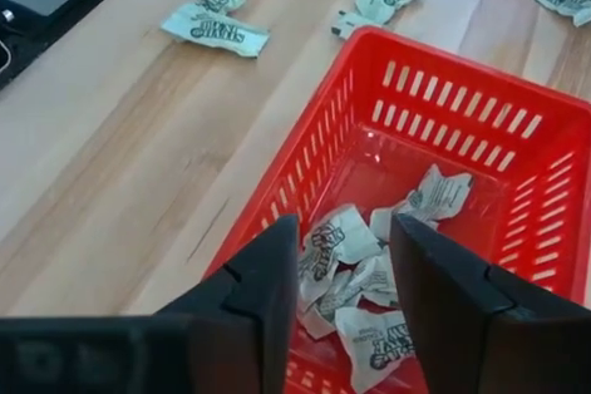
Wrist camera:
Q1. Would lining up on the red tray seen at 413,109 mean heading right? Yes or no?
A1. yes

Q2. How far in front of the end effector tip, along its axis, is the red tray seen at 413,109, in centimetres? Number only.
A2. 10.9

